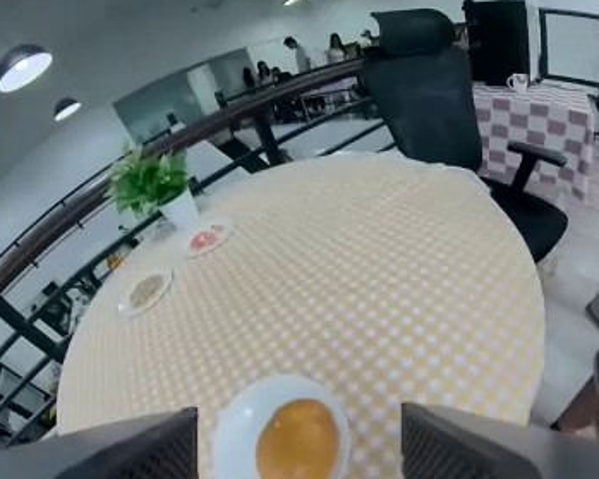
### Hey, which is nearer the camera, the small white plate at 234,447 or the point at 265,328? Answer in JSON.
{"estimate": "small white plate at 234,447"}

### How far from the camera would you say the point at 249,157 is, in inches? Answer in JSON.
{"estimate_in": 47.8}

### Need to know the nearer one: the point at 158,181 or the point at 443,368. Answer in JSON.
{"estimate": "point at 443,368"}

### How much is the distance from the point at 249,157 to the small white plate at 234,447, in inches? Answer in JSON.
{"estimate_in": 46.4}

